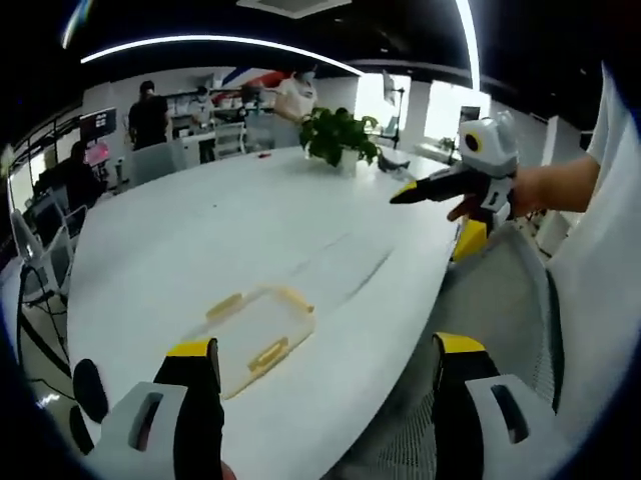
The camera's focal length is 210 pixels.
1. How far back from pixel (210, 334) is pixel (248, 112) along the optical axis? (in centimeters) No need to be exact. Return JSON.
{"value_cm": 355}
2. depth check: pixel (177, 230) vs pixel (236, 354), which is farther
Return JSON.
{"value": "pixel (177, 230)"}
3. Please report the distance between the lens and pixel (178, 94). (in centimeters) No need to be exact. Return JSON.
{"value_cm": 284}
4. Pixel (464, 209) is less than 50 cm from camera, true? Return JSON.
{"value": true}
